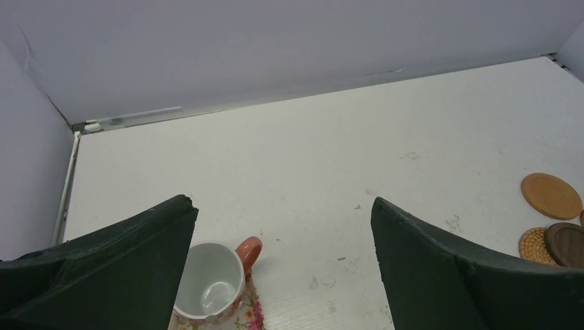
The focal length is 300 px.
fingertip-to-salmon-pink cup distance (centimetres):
25.6
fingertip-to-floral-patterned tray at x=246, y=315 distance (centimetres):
29.6
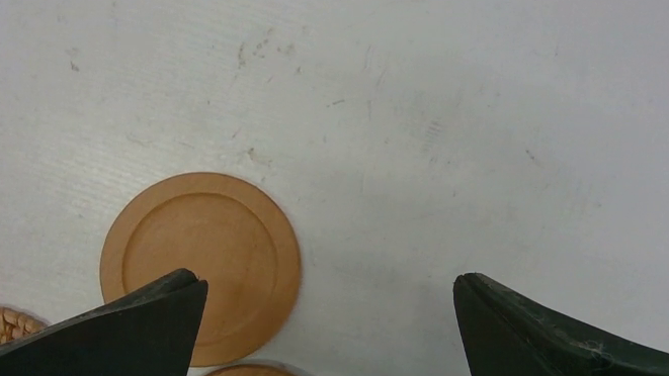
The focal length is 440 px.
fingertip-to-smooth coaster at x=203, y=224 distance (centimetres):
8.3
